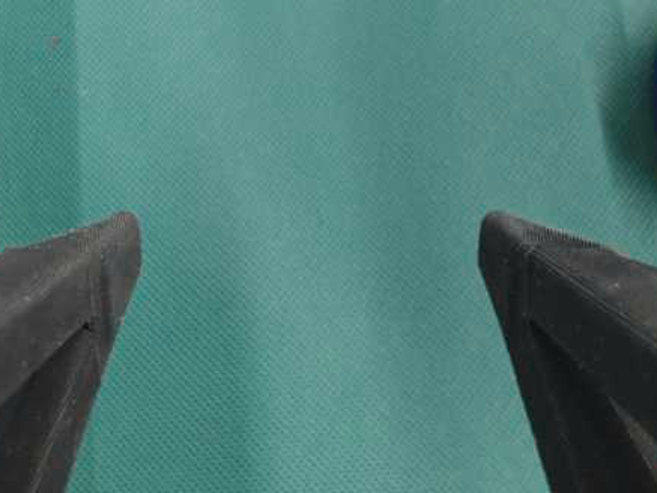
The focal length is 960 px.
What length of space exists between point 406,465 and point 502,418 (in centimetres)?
2.5

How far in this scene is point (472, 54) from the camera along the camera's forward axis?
0.240 meters

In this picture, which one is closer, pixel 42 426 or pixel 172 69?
pixel 42 426

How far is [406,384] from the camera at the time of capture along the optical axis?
0.745 ft

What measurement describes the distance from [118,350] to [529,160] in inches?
4.32

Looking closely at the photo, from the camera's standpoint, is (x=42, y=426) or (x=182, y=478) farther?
(x=182, y=478)

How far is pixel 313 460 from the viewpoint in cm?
22.4

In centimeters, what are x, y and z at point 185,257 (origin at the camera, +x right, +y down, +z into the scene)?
(-3.5, 0.3, 23.2)

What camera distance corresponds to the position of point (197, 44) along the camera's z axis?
24.1cm

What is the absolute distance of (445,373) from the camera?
228 mm

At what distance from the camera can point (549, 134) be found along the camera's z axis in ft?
0.776

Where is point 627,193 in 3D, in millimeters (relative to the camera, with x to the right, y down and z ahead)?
(72, -13, 234)

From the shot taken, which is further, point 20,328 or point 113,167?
point 113,167

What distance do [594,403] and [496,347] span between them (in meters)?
0.093

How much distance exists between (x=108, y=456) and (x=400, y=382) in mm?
70

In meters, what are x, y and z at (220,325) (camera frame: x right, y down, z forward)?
(-0.026, 0.019, 0.229)

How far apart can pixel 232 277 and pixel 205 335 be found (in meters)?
0.015

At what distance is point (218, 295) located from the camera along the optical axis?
230 mm

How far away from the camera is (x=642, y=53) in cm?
23.9

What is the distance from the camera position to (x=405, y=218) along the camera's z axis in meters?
0.233

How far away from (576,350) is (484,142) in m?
0.122
